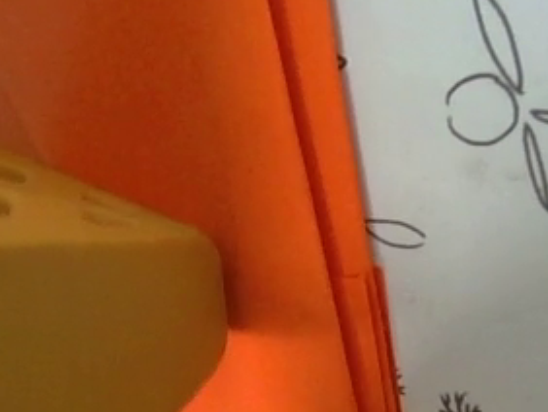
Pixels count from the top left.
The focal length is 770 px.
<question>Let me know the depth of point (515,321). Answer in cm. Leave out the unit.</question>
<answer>7.1</answer>
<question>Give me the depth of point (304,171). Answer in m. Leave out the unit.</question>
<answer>0.080</answer>
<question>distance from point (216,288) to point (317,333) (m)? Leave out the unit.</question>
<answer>0.012</answer>
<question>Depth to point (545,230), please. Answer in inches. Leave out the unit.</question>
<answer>2.7</answer>
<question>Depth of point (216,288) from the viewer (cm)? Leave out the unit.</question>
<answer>8.5</answer>
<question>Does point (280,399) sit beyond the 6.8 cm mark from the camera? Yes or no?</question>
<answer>yes</answer>
